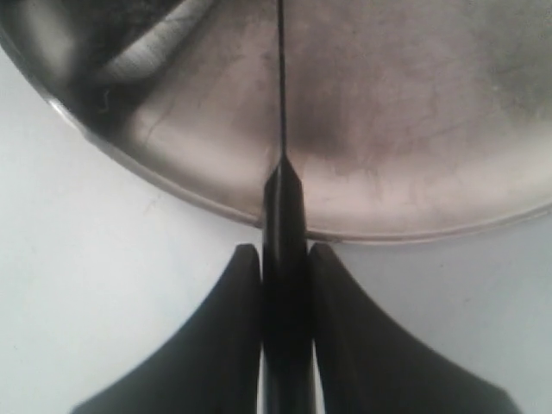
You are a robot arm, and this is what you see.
3D dist the point at x=39, y=348 to the knife @ x=283, y=207	11.8 cm
camera range to the knife @ x=283, y=207	11.9 cm
viewer distance to the point at x=61, y=49	14.3 cm
sensor-to-point at x=297, y=32 distance	15.4 cm
distance between the point at x=214, y=326 and the point at x=61, y=49	11.2 cm
the point at x=39, y=348 depth	16.5 cm
camera depth of the point at x=214, y=326	8.3 cm
the point at x=227, y=303 z-depth	9.1 cm
